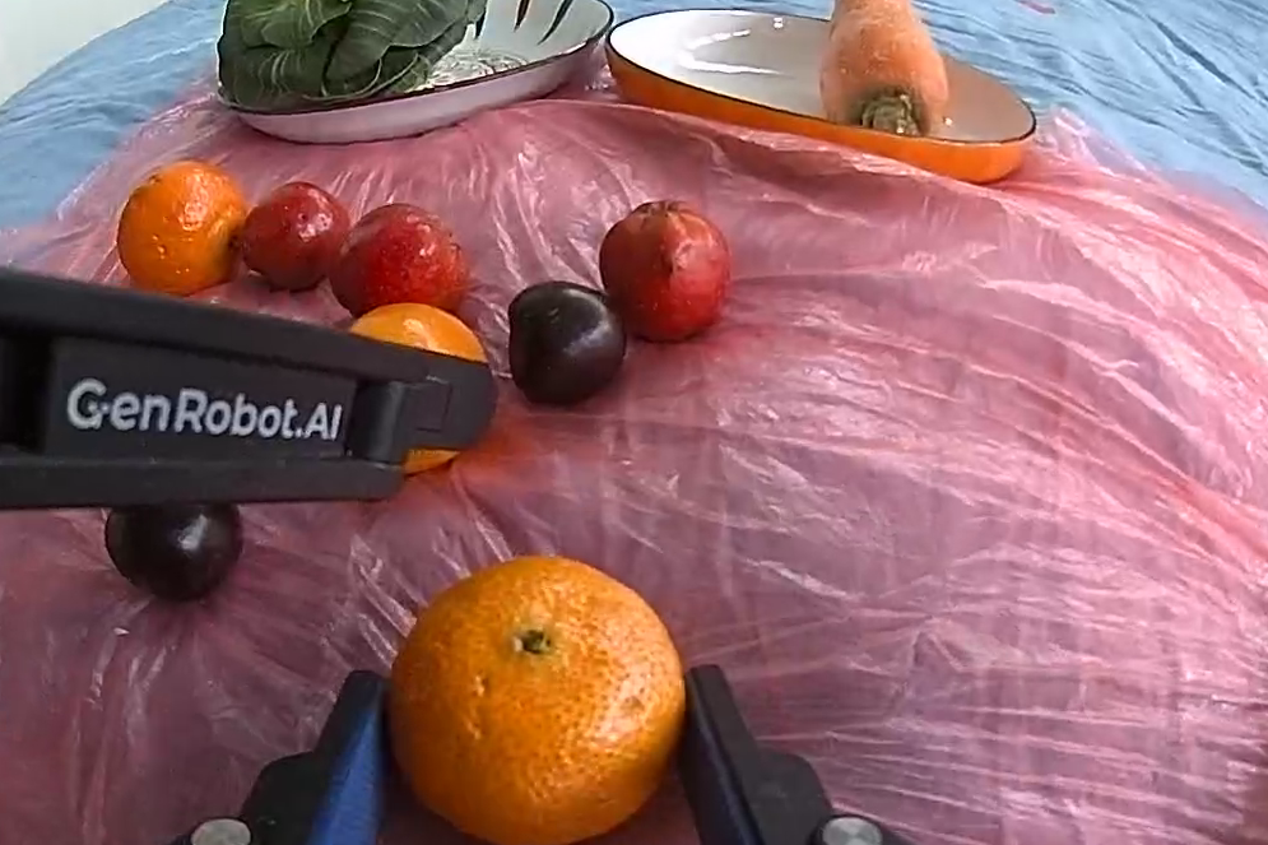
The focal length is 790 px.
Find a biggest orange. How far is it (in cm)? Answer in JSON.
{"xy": [539, 679], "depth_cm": 10.0}
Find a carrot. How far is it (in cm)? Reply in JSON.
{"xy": [878, 64], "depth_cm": 22.0}
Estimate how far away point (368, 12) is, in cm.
25.3
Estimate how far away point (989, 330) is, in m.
0.16
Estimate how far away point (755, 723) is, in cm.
11.0
